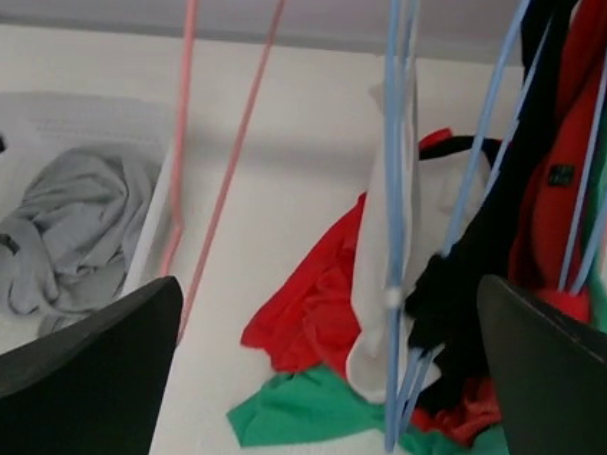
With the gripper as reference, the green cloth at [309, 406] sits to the left.
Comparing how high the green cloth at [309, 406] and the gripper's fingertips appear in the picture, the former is lower.
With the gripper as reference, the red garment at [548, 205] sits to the right.
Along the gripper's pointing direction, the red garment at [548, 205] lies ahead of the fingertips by 6.4in.
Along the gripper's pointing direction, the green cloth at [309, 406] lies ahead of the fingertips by 5.0in.
